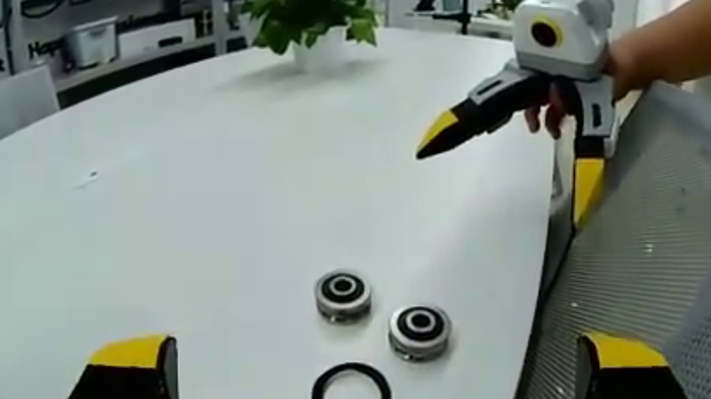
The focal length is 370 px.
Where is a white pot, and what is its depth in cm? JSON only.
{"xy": [325, 54], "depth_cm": 92.1}
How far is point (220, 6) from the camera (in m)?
2.253
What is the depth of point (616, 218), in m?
0.291
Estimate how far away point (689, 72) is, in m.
0.288
